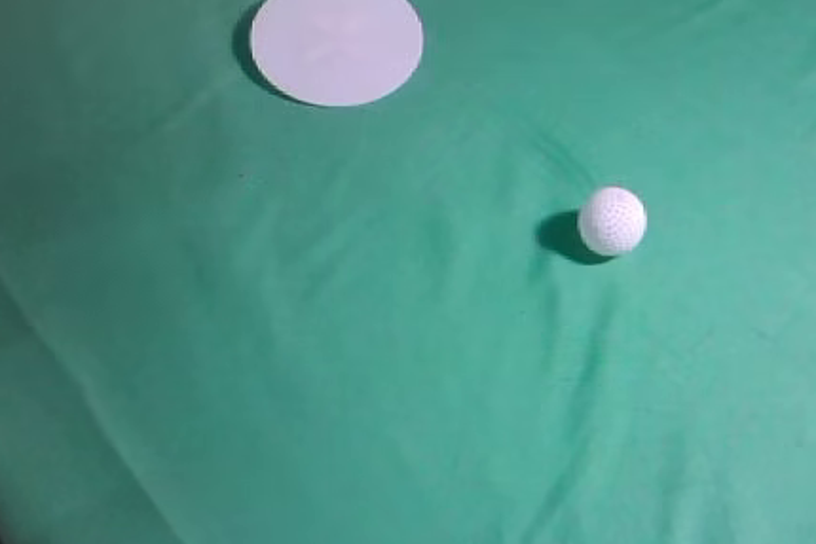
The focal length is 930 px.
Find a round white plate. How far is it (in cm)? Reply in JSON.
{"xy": [336, 36], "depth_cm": 66.3}
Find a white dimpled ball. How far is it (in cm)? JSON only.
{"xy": [613, 213], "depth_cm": 54.3}
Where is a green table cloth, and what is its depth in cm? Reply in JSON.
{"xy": [289, 378], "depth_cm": 52.5}
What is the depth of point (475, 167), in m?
0.616
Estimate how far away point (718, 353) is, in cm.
54.1
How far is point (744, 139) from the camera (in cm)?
63.5
